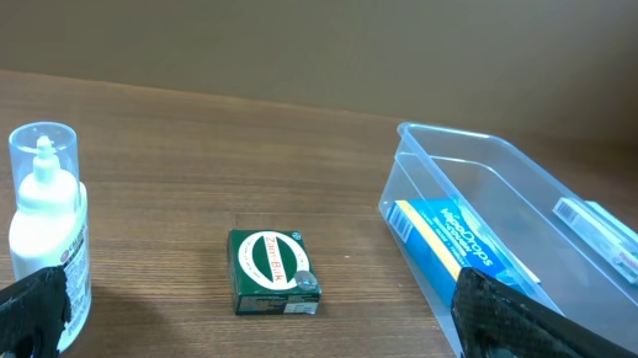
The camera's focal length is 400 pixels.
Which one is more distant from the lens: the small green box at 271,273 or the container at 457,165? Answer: The container is the farther one.
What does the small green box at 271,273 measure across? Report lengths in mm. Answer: It's about 64 mm across.
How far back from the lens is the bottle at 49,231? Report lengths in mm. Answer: Looks like 195 mm.
